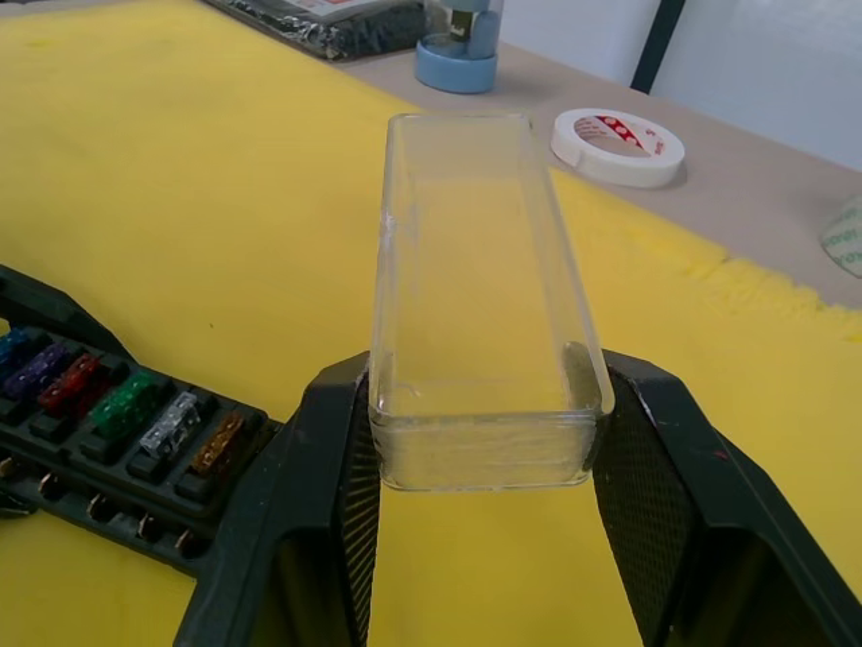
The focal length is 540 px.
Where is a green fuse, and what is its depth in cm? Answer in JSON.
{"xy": [121, 414], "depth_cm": 15.3}
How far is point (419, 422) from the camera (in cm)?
7.4
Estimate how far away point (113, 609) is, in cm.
14.2
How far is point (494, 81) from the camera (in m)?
0.532
